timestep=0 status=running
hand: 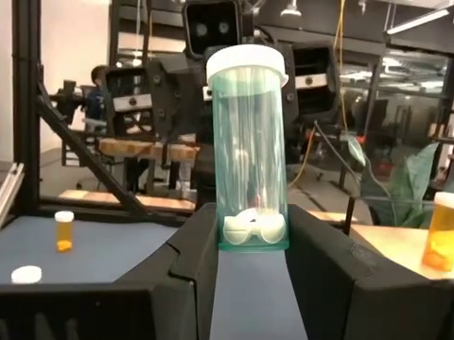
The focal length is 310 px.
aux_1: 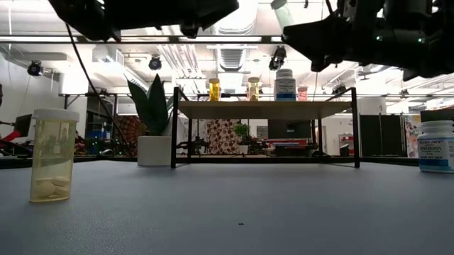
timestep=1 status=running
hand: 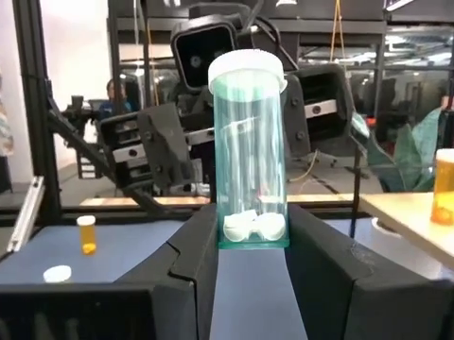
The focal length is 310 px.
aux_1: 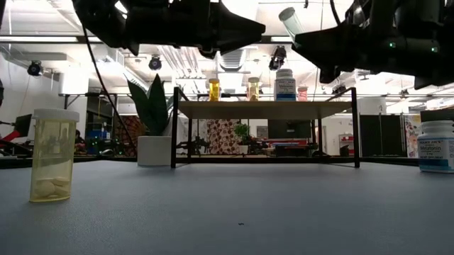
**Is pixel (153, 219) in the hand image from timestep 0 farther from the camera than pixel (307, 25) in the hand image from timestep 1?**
no

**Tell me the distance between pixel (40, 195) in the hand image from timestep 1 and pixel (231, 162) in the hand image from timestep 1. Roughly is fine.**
63 centimetres

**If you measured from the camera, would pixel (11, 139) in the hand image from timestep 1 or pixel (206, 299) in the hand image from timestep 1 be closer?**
pixel (206, 299) in the hand image from timestep 1

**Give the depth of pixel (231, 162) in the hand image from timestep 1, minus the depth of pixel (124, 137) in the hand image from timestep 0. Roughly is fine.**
-15 centimetres

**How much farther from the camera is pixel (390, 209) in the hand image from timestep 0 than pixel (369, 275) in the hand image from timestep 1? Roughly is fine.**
33 centimetres

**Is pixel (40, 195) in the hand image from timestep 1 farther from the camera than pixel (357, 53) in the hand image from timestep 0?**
no

